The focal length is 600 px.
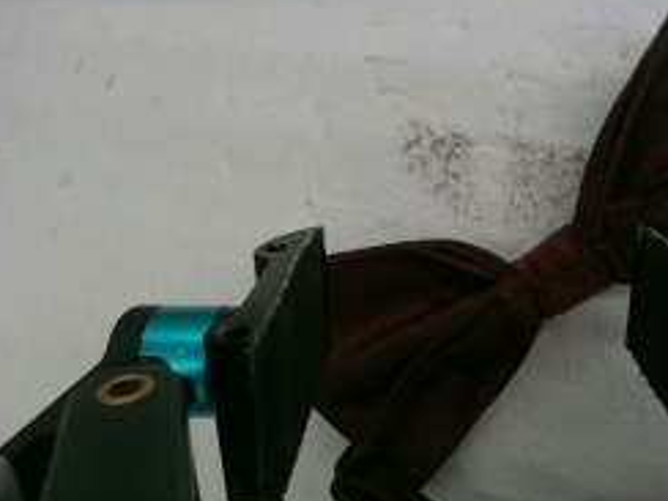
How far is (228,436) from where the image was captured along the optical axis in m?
0.073

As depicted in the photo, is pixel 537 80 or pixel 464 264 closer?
pixel 464 264

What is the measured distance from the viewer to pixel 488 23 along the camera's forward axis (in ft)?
0.497

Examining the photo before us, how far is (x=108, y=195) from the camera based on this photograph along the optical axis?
0.605 ft

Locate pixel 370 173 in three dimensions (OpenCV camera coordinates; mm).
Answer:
(10, -20, 155)

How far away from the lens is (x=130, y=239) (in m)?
0.178

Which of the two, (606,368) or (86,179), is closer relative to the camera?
(606,368)

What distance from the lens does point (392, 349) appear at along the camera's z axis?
0.398 ft

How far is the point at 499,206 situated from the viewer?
0.140 m

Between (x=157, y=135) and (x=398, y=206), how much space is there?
0.257 ft

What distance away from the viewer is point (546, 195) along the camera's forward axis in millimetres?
137

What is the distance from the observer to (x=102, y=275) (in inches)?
7.05

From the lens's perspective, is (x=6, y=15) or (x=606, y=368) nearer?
(x=606, y=368)

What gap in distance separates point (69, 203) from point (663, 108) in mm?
164

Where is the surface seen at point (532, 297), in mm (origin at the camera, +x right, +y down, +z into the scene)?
(40, 9, 117)

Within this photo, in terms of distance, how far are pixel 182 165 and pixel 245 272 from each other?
0.039 m

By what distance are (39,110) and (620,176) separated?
0.581 ft
